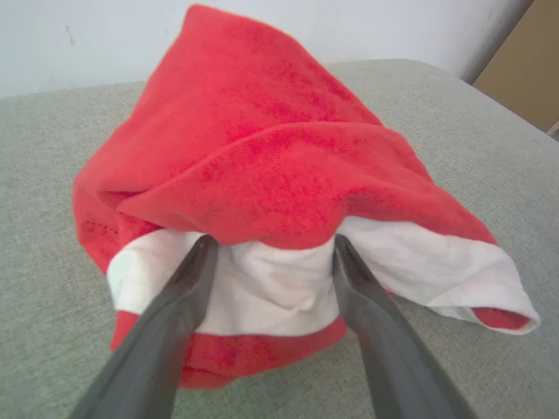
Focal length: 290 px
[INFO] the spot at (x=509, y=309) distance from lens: 12 cm
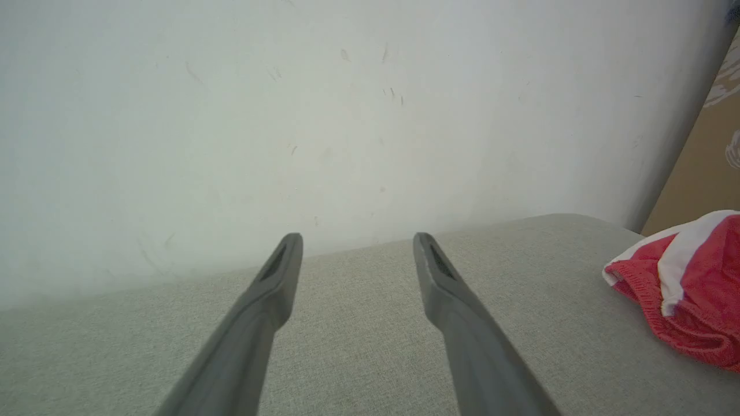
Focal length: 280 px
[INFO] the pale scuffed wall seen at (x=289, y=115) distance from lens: 42 cm
